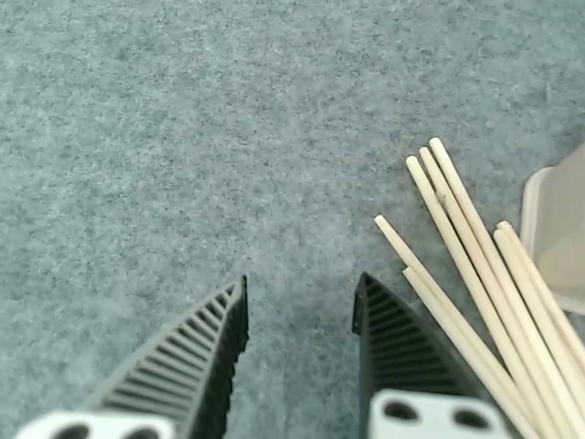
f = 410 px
<question>Need the farther of point 348,370 and point 456,14 from the camera.
(1) point 348,370
(2) point 456,14</question>
<answer>(2)</answer>
<question>At what distance from the camera does the wooden chopsticks at 462,246 appear?
(1) 26.8cm
(2) 13.4cm
(3) 37.9cm
(4) 19.0cm</question>
<answer>(4)</answer>
<question>In this image, is point 397,220 over 9cm away from the camera?
(1) No
(2) Yes</question>
<answer>(2)</answer>
<question>I'm trying to tell which is farther from the camera, point 263,415 or point 506,90.
(1) point 506,90
(2) point 263,415</question>
<answer>(1)</answer>
<question>What's the range from the camera to point 464,299?
(1) 27.0cm
(2) 18.7cm</question>
<answer>(2)</answer>
<question>In this image, is point 490,117 over 32cm away from the camera?
(1) No
(2) Yes</question>
<answer>(1)</answer>
<question>how far away is point 506,90 from the wooden chopsticks at 462,246
(1) 10.0cm
(2) 5.0cm</question>
<answer>(1)</answer>
